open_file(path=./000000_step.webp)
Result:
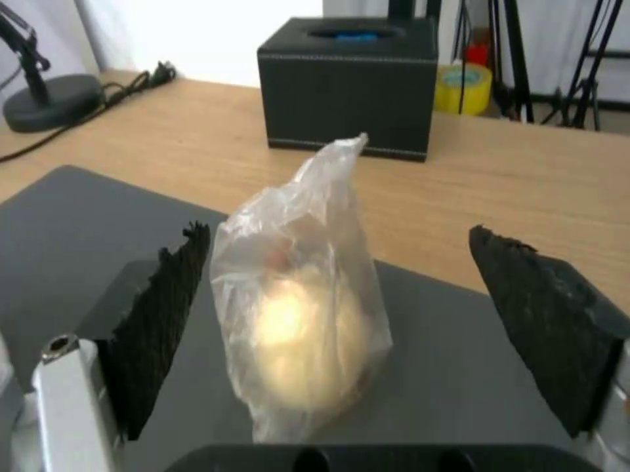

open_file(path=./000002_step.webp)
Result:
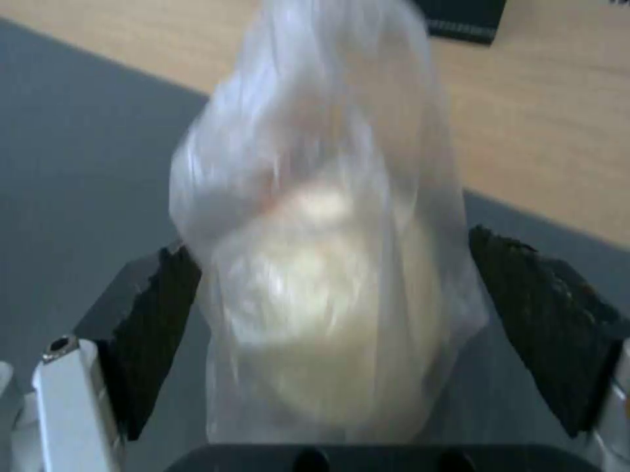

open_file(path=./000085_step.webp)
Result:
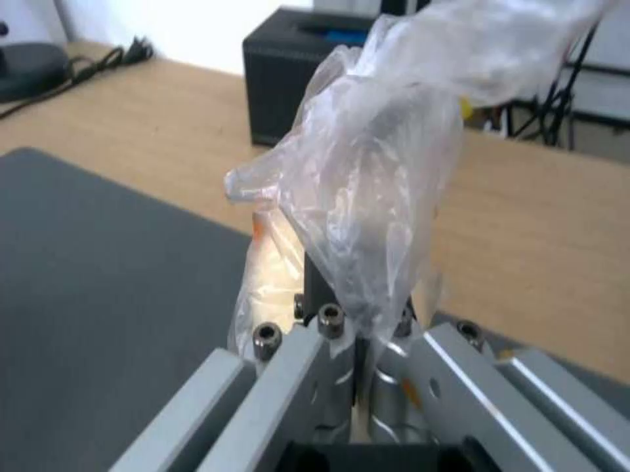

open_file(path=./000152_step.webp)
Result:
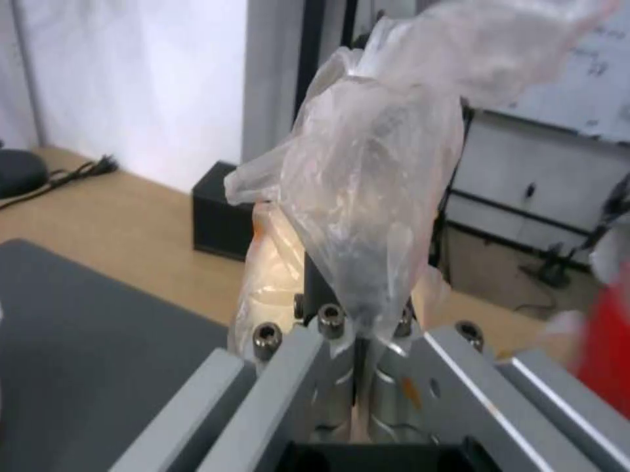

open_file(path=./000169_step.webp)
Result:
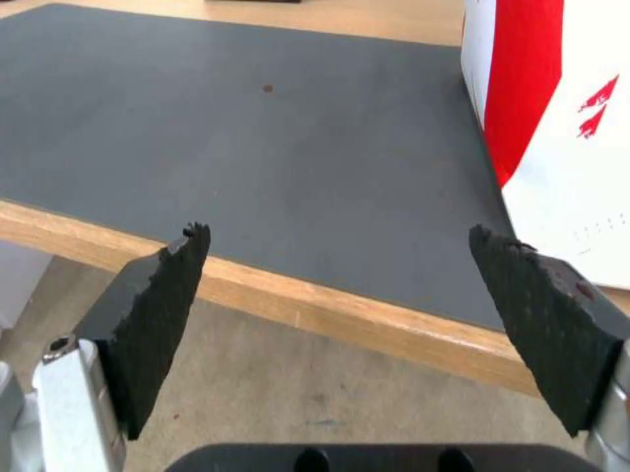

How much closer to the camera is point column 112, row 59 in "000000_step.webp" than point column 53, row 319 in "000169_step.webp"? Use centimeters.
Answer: 45.9 centimeters.
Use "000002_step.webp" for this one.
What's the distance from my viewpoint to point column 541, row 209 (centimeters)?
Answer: Approx. 18.6 centimeters.
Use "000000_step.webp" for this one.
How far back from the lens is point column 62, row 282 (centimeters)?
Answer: Approx. 30.0 centimeters.
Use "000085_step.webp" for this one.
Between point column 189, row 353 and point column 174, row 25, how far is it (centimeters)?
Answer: Approx. 49.3 centimeters.
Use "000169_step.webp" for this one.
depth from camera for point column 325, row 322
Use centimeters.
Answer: Approx. 21.7 centimeters.
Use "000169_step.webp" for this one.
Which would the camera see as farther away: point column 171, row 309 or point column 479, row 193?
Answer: Point column 479, row 193.
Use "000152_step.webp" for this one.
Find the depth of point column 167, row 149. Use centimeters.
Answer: Approx. 72.7 centimeters.
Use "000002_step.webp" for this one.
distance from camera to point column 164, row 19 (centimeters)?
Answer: Approx. 30.3 centimeters.
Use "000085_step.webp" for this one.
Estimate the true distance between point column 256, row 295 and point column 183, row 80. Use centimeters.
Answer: Approx. 47.9 centimeters.
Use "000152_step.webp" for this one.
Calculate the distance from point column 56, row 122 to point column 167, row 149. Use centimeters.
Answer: Approx. 32.2 centimeters.
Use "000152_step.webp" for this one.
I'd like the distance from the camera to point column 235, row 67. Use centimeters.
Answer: Approx. 62.4 centimeters.
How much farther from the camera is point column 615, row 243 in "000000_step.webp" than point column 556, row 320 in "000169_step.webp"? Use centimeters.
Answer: 20.6 centimeters.
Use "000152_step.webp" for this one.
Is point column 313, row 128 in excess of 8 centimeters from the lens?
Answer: Yep.
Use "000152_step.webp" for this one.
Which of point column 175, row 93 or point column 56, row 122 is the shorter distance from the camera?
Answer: Point column 175, row 93.
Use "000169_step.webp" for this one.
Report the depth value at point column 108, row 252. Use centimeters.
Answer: Approx. 25.3 centimeters.
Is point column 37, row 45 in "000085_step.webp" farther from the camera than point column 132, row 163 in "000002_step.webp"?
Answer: Yep.
